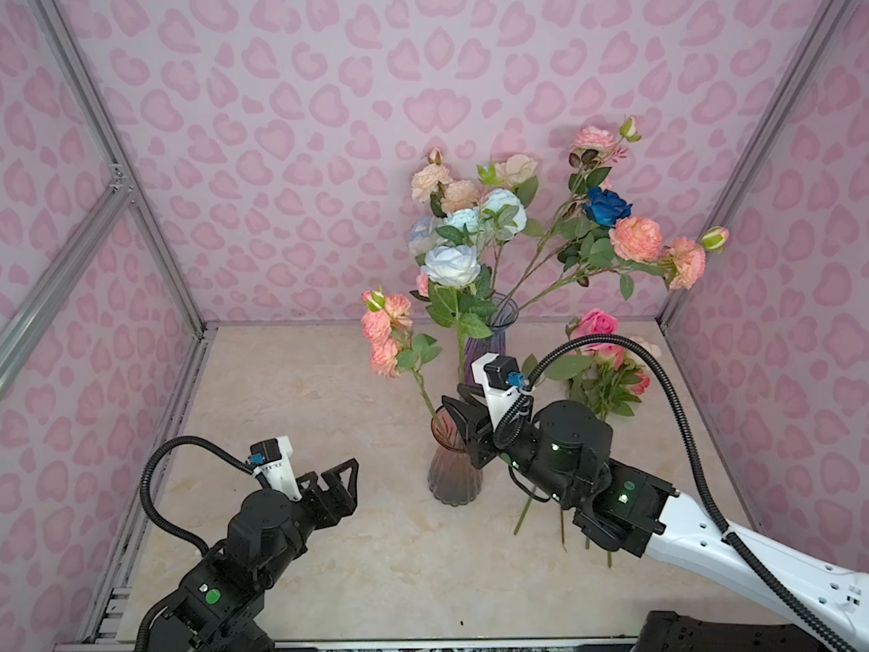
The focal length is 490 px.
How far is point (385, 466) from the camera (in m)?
0.981
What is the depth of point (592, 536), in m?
0.525
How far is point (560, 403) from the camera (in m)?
0.521
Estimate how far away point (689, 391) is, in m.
1.154
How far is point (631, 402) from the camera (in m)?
1.058
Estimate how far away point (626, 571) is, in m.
0.849
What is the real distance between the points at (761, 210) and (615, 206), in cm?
41.6
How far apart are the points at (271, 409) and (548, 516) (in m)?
0.611
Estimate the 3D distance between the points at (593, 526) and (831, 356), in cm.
60.9
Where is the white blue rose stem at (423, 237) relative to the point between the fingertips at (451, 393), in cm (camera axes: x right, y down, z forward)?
-3.4, -25.4, 14.7
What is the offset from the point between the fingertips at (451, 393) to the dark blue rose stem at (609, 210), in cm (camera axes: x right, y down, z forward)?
24.7, -27.6, 7.0
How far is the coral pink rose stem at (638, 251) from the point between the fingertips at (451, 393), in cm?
33.3
